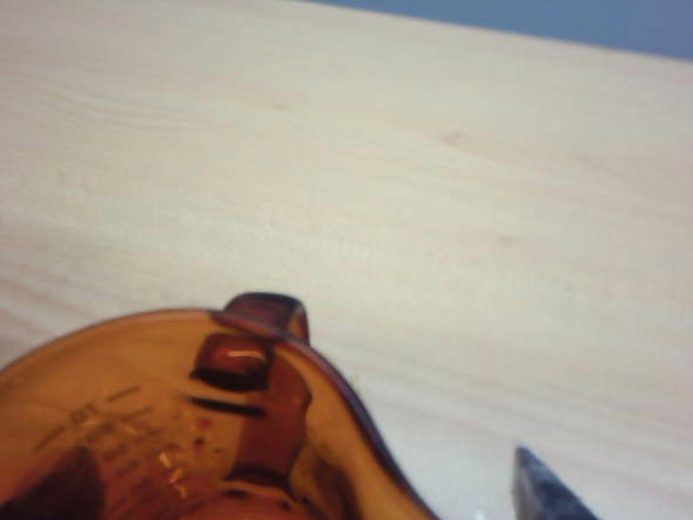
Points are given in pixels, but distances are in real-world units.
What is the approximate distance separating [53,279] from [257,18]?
292 mm

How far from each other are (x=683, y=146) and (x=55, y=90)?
0.340 meters

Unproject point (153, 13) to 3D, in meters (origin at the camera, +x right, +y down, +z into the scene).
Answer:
(-0.139, -0.178, 0.385)

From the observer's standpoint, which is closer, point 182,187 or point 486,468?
point 486,468

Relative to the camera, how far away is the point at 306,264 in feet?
0.633

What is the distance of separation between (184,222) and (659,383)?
17.3 cm

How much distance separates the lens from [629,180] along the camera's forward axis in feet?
0.849

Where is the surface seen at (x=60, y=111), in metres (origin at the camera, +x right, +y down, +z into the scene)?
(-0.141, -0.073, 0.264)

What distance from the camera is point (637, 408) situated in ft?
0.514

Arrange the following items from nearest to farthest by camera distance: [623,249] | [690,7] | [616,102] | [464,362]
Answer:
1. [464,362]
2. [623,249]
3. [616,102]
4. [690,7]

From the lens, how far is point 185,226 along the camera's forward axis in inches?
8.05

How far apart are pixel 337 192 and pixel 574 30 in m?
0.292

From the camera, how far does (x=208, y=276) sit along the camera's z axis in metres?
0.185

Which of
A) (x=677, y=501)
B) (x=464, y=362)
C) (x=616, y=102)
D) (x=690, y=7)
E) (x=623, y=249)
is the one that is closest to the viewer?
(x=677, y=501)

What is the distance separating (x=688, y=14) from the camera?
381mm

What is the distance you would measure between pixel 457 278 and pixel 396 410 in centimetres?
6.3

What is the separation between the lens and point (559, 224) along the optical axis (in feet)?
0.738

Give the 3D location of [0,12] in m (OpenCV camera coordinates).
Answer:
(-0.236, -0.169, 0.362)

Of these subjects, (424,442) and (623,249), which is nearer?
(424,442)

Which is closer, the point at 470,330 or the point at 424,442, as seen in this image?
the point at 424,442

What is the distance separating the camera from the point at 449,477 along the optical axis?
0.446 ft

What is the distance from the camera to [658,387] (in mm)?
163

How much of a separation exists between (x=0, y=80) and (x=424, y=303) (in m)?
0.259
